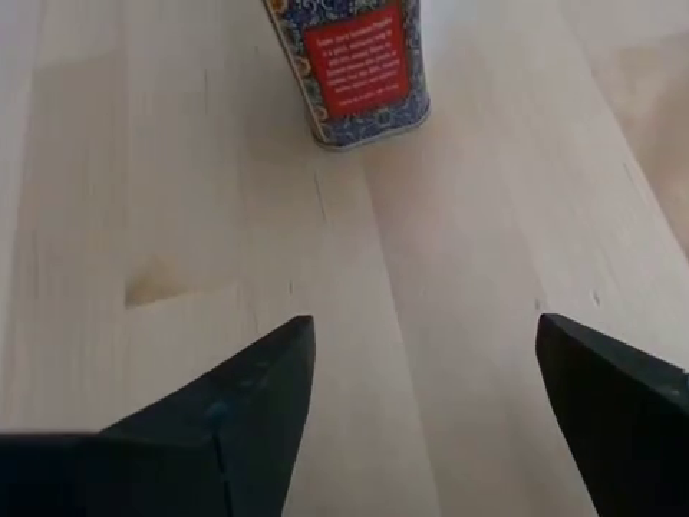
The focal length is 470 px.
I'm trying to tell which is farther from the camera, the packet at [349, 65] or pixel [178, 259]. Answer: I'd go with pixel [178, 259].
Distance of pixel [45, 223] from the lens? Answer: It's roughly 0.197 m from the lens.
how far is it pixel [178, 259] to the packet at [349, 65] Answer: Around 0.092 m, point to point.
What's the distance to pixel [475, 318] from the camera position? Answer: Roughly 0.147 m.
